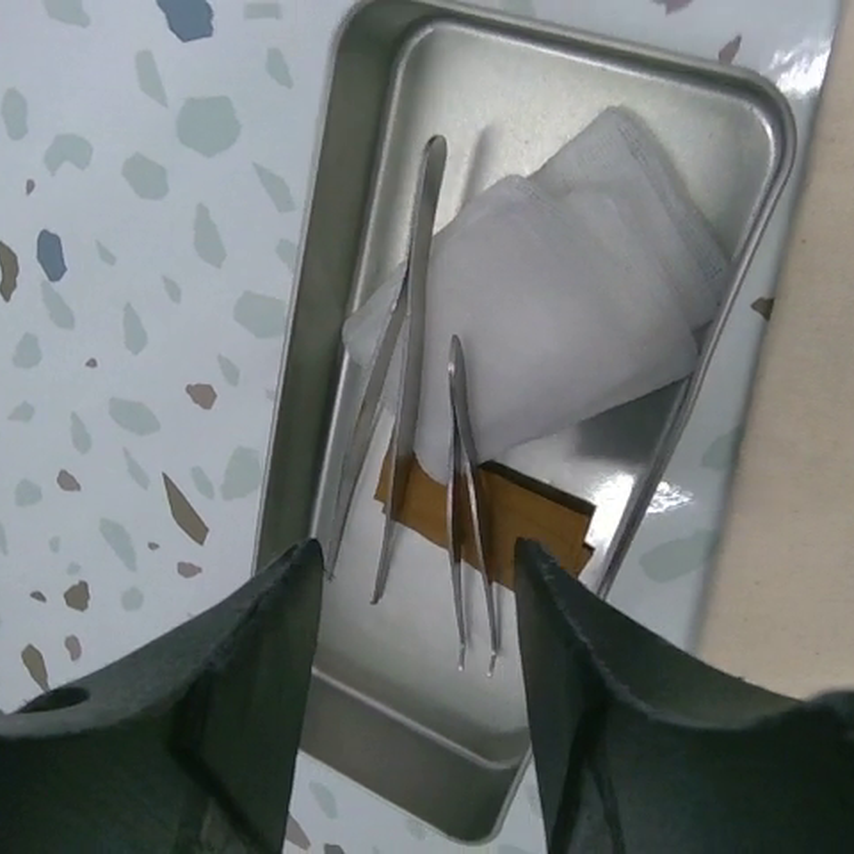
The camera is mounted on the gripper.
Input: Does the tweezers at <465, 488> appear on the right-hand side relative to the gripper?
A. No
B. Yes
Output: B. Yes
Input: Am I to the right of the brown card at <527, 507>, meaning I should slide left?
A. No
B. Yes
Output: A. No
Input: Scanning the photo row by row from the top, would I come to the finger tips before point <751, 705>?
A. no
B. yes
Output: B. yes
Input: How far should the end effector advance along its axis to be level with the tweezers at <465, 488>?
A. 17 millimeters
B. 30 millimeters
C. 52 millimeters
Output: B. 30 millimeters
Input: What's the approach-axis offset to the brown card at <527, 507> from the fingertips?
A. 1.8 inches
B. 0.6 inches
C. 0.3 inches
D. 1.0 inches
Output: D. 1.0 inches
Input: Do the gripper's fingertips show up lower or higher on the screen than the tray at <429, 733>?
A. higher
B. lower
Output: A. higher
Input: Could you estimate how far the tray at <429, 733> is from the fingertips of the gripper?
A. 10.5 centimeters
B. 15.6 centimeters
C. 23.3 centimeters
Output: A. 10.5 centimeters
